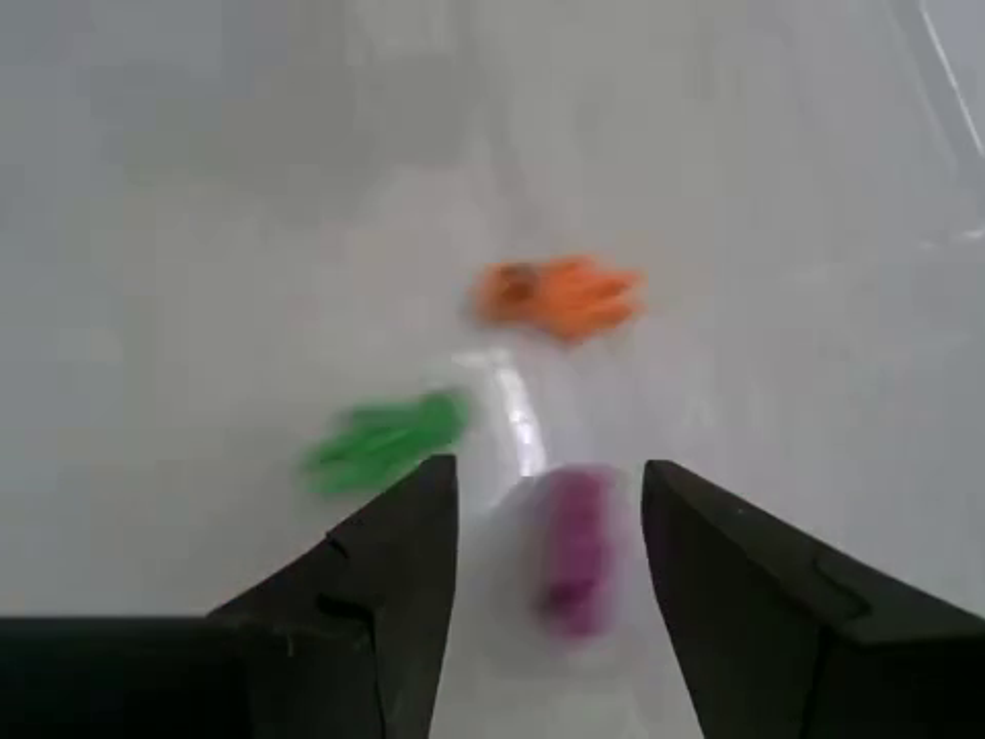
### Grasp planning: width of the tiny orange decoration at x=569, y=296?
1.7cm

### What depth does the camera see the tiny orange decoration at x=569, y=296 at?
14.3cm

### wondering how long the tiny orange decoration at x=569, y=296 is
3.4cm

